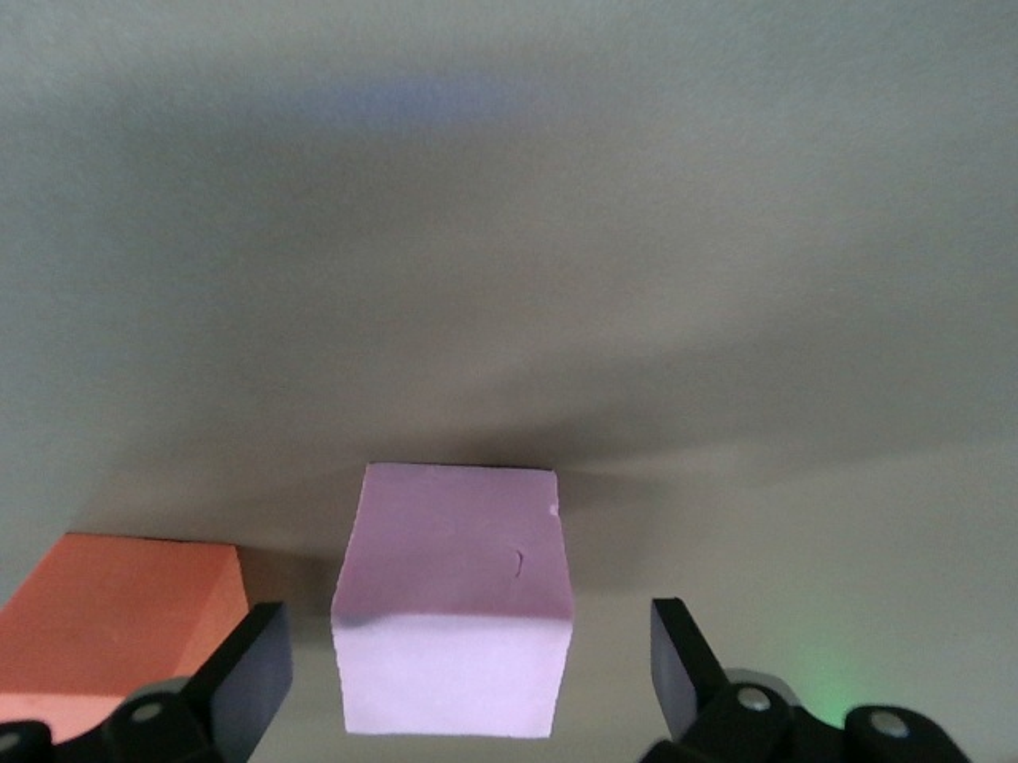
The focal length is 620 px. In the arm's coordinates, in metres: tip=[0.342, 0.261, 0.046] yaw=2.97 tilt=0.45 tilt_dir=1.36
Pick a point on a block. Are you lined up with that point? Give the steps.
Block: pixel (454, 595)
Spot straight below the gripper: (472, 607)
Error right in the picture ~ -0.004 m
Error up in the picture ~ 0.010 m
Picture right, in the arm's axes = (cos(yaw), sin(yaw)) = (cos(2.97), sin(2.97)) = (-0.985, 0.171)
Picture up, in the arm's axes = (-sin(yaw), cos(yaw)) = (-0.171, -0.985)
Move = error right * picture right + error up * picture up = -0.004 * (-0.985, 0.171) + 0.010 * (-0.171, -0.985) = (0.002, -0.011) m
Goal = tip + move = (0.342, 0.261) + (0.002, -0.011) = (0.344, 0.250) m
Length of the move = sqrt(0.002**2 + (-0.011)**2) = 0.011 m
Lined up (within 0.02 m)? 0.011 < 0.02, so yes
